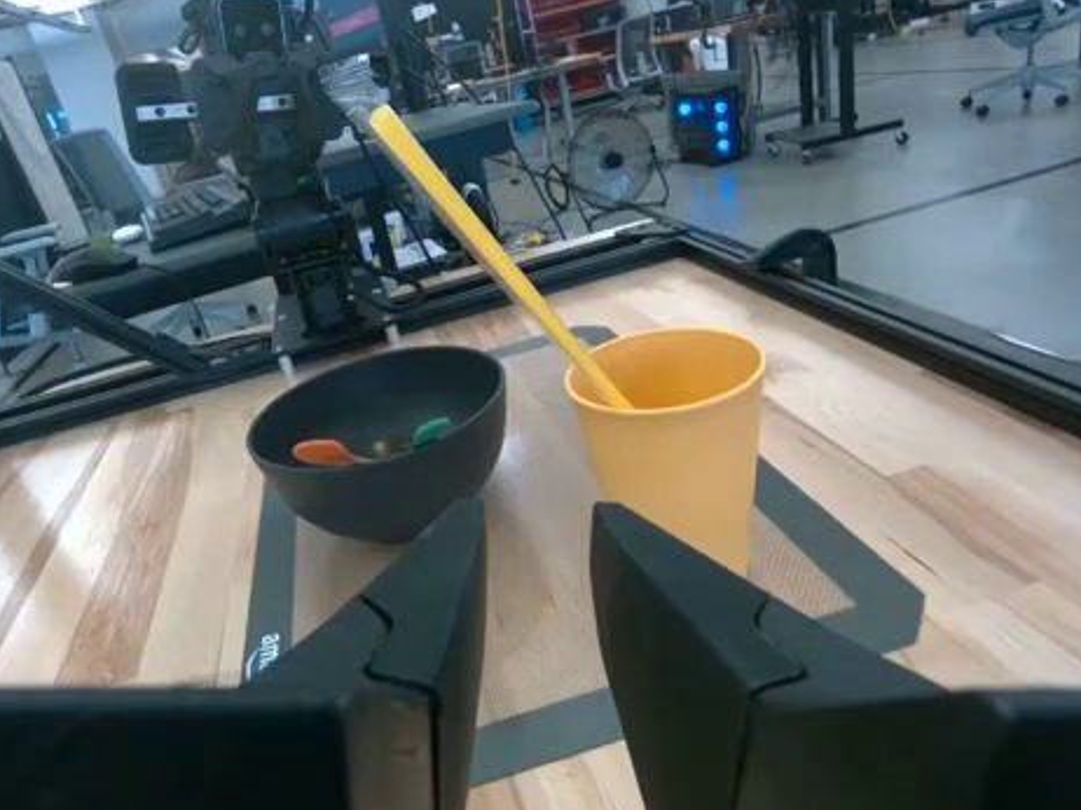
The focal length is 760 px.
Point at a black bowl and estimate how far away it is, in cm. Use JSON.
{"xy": [375, 502], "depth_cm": 37.2}
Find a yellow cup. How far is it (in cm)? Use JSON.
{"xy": [670, 445], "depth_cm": 28.5}
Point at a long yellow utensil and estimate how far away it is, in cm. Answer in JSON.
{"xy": [405, 153], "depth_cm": 19.7}
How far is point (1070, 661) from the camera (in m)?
0.268
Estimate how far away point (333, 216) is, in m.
0.694
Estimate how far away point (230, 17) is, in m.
0.523
